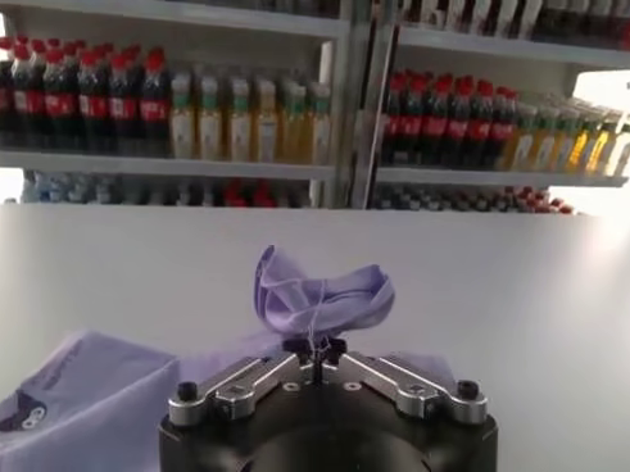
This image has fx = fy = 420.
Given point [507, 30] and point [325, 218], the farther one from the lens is point [507, 30].
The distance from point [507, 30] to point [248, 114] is 743 mm.
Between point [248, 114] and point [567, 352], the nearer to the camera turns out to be point [567, 352].
